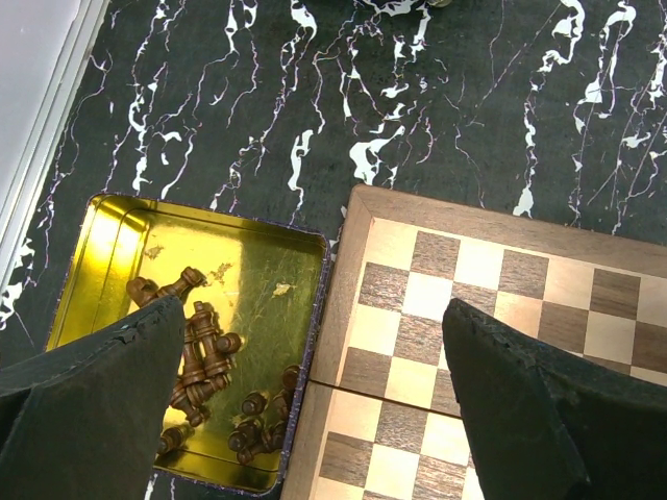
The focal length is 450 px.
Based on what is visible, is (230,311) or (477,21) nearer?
(230,311)

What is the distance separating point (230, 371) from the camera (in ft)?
1.07

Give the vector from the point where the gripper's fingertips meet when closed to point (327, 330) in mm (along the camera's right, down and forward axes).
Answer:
(3, 36, 160)

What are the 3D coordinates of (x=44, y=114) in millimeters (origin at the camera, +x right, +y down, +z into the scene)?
(-254, -119, 384)

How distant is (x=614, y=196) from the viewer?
346 mm

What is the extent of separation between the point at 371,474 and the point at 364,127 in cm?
25.5

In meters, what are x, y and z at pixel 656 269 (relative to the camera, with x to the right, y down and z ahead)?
(0.218, 0.013, 0.309)

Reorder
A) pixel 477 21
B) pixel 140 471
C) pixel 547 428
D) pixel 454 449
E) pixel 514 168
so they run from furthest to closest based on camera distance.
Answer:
pixel 477 21 > pixel 514 168 > pixel 454 449 > pixel 140 471 > pixel 547 428

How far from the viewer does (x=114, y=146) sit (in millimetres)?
370

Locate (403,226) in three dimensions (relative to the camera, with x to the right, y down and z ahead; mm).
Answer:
(49, -17, 322)

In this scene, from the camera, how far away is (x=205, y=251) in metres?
0.35

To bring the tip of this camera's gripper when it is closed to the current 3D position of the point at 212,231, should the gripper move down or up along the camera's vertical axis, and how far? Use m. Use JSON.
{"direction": "up", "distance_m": 0.033}

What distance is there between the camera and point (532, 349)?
3.89 inches

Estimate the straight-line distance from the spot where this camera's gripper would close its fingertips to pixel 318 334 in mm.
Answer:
166

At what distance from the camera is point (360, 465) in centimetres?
29.3

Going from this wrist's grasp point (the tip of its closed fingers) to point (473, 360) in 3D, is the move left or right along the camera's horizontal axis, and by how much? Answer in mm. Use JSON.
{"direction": "right", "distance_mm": 44}

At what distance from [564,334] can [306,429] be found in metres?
0.18

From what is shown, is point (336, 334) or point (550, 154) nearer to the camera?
point (336, 334)

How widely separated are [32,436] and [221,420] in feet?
0.89

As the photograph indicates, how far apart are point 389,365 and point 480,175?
0.534ft

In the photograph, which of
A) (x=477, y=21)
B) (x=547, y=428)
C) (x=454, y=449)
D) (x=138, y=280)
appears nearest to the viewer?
(x=547, y=428)

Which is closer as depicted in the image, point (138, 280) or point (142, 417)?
point (142, 417)

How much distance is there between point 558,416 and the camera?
79 millimetres

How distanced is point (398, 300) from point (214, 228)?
0.15 metres

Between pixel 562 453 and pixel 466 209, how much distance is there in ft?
0.85

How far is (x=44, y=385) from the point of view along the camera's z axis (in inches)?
2.89

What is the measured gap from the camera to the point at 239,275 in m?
0.34
